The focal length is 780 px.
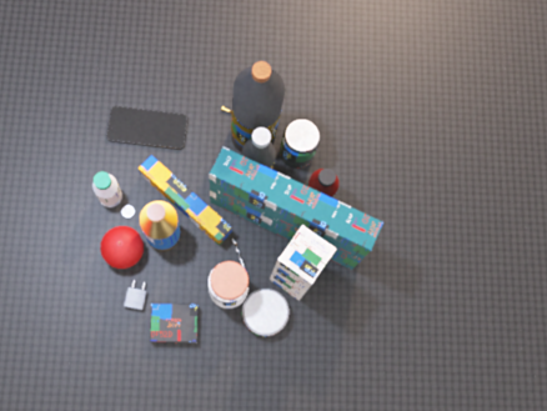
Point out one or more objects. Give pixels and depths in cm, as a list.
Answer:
- jar (229,284): 134.1 cm
- can (265,312): 141.4 cm
- box (290,206): 129.9 cm
- bottle (160,225): 132.3 cm

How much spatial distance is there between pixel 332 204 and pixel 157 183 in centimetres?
34.6

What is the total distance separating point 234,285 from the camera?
134.1 centimetres

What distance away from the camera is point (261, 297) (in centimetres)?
142.0

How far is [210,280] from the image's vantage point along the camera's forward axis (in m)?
1.342

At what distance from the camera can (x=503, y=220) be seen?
1525mm

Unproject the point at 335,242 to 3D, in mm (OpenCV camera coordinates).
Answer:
(107, 65, 1350)

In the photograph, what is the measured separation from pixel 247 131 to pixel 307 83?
0.787ft

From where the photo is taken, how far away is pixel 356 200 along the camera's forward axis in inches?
59.60

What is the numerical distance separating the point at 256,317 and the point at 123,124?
0.456m

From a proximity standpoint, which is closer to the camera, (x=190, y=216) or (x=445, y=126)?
(x=190, y=216)

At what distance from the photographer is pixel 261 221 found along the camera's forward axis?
1448mm

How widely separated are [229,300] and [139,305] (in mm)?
182

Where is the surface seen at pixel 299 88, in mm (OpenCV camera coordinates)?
(52, -237, 1563)

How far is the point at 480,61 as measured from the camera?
1606mm

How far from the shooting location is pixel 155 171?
4.759 ft
